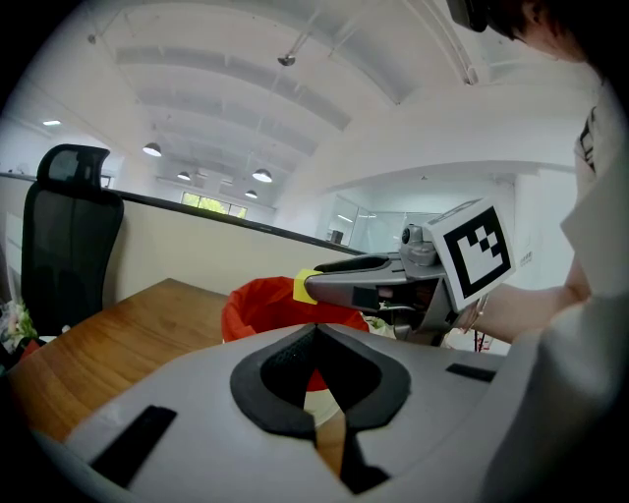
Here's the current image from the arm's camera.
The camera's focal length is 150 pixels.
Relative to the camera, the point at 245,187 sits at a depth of 5.32 metres.
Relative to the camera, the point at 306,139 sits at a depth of 3.46 metres.
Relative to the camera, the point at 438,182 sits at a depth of 2.61 metres.
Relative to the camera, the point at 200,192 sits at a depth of 4.50 metres.
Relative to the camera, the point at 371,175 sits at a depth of 2.12 metres.
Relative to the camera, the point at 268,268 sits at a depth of 0.63 metres.
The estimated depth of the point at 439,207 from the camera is 2.69 metres.
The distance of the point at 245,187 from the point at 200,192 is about 1.75 metres.
